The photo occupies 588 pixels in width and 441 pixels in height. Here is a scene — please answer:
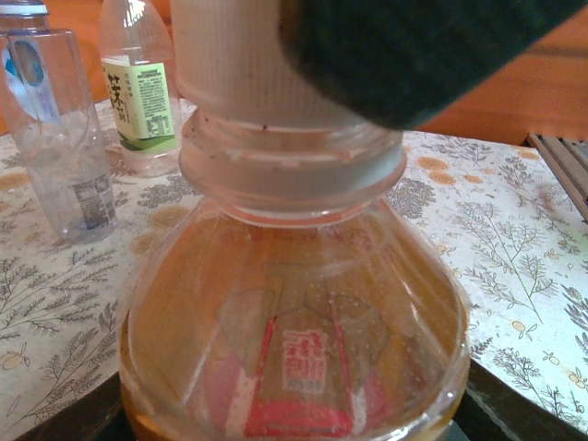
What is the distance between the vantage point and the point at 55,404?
0.184 meters

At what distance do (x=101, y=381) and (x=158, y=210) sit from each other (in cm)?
17.7

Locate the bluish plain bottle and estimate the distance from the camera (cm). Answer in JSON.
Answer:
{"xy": [58, 137], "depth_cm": 24.7}

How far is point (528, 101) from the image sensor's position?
549 millimetres

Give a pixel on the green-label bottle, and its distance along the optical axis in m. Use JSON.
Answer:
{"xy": [138, 91], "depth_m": 0.345}

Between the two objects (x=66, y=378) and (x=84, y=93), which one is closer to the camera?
(x=66, y=378)

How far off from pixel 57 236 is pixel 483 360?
334 millimetres

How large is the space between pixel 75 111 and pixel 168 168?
0.517 ft

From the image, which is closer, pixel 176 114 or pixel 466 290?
pixel 466 290

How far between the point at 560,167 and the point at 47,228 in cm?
59.2

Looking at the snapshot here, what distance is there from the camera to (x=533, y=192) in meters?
0.408

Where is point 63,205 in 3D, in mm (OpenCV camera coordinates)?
(-176, -12, 273)

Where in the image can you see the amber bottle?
(294, 304)

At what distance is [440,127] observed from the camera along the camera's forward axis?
0.598m

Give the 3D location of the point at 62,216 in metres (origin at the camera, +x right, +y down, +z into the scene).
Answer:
(-0.181, -0.003, 0.279)

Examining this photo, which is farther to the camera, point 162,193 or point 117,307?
point 162,193

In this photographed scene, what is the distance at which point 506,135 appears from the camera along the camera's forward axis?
582mm

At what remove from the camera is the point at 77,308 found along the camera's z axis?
23.8 centimetres

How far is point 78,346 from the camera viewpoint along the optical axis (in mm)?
214

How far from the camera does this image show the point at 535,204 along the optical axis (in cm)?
38.6
